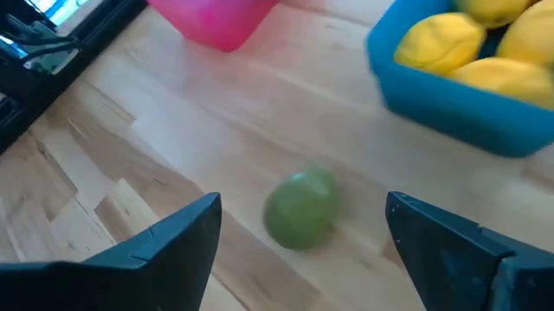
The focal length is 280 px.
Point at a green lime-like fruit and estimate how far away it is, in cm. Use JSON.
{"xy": [300, 214], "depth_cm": 17.7}
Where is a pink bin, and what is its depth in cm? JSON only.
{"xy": [218, 22], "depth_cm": 28.3}
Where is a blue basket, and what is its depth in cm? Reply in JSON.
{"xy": [500, 124], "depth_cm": 15.8}
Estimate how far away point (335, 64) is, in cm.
26.9
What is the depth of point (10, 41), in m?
0.387
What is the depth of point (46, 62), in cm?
39.9
